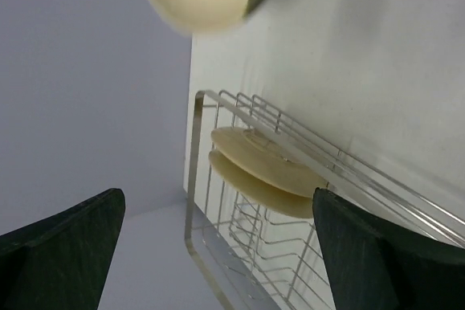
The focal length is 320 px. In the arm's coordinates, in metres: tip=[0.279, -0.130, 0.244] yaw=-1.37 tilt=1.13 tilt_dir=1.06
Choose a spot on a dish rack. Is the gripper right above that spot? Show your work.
Dish rack: at (274, 254)
Going straight down, the gripper lands at: (455, 139)
Error right in the image ≈ -0.237 m
Error up in the image ≈ -0.232 m
Image right, in the arm's axes = (cos(yaw), sin(yaw)) = (cos(-1.37), sin(-1.37)) = (0.199, -0.980)
Image up, in the arm's axes = (-sin(yaw), cos(yaw)) = (0.980, 0.199)
Move = error right × image right + error up × image up = -0.237 × (0.199, -0.980) + (-0.232) × (0.980, 0.199) = (-0.275, 0.186) m
New position = tip + move = (0.279, -0.130) + (-0.275, 0.186) = (0.004, 0.056) m
Length of the move = √((-0.275)² + 0.186²) = 0.332 m
Lined up (within 0.02 m)? 0.332 ≥ 0.02, so no
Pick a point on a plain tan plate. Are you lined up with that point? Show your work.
Plain tan plate: at (295, 206)
Going straight down, the gripper lands at: (455, 139)
Error right in the image ≈ -0.091 m
Error up in the image ≈ -0.071 m
Image right, in the arm's axes = (cos(yaw), sin(yaw)) = (cos(-1.37), sin(-1.37)) = (0.199, -0.980)
Image up, in the arm's axes = (-sin(yaw), cos(yaw)) = (0.980, 0.199)
Move = error right × image right + error up × image up = -0.091 × (0.199, -0.980) + (-0.071) × (0.980, 0.199) = (-0.088, 0.075) m
New position = tip + move = (0.279, -0.130) + (-0.088, 0.075) = (0.191, -0.055) m
Length of the move = √((-0.088)² + 0.075²) = 0.116 m
Lined up (within 0.02 m)? 0.116 ≥ 0.02, so no
